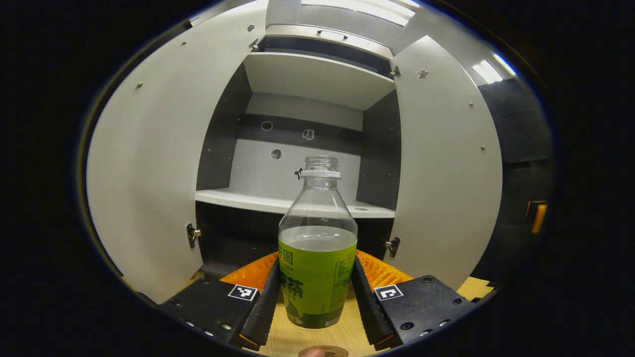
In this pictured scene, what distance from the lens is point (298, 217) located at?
10.5cm

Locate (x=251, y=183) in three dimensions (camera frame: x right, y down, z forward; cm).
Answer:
(-24.4, 0.9, 52.7)

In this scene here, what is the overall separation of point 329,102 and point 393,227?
561 mm

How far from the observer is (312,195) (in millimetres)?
113

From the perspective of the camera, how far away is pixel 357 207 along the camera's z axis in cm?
40.3

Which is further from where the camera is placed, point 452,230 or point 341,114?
point 341,114

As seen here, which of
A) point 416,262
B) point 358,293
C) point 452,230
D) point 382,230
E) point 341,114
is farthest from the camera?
point 341,114

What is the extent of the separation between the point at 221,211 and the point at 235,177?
153 mm

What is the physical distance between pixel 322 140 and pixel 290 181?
211 mm

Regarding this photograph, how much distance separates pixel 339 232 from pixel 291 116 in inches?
22.02

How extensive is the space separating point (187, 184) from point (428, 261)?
18.56 inches

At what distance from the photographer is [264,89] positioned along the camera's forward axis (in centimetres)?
48.9

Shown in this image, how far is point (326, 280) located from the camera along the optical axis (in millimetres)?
91

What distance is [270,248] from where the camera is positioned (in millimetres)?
466

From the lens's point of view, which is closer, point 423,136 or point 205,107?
point 205,107

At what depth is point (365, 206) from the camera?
0.449 meters

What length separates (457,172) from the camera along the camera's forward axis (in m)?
0.201

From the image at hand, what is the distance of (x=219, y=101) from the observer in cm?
27.0

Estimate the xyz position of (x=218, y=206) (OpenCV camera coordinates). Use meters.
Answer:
(-0.297, 0.080, 0.391)

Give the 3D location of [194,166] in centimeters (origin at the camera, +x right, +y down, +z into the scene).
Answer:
(-22.9, -3.1, 22.2)

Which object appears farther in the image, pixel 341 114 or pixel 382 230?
pixel 341 114

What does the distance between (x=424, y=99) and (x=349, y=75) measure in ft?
0.796

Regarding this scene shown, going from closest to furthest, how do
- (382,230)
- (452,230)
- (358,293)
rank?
(358,293) → (452,230) → (382,230)
